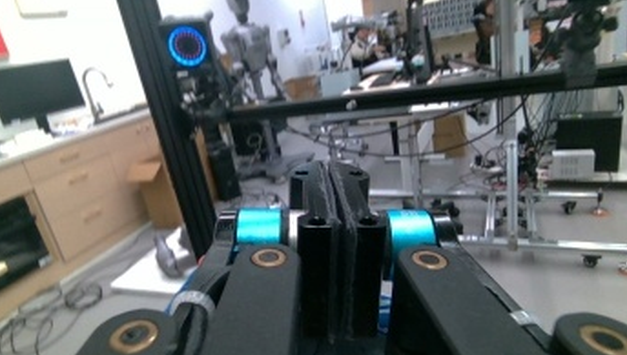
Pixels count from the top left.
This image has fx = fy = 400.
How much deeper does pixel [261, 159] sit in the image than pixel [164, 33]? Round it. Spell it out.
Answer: two hundred eighty-seven centimetres
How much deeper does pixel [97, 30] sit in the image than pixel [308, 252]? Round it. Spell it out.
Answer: three hundred thirteen centimetres
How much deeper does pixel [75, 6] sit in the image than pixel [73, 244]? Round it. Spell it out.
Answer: fifty-seven centimetres
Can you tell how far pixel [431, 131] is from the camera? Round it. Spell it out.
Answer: three hundred thirteen centimetres
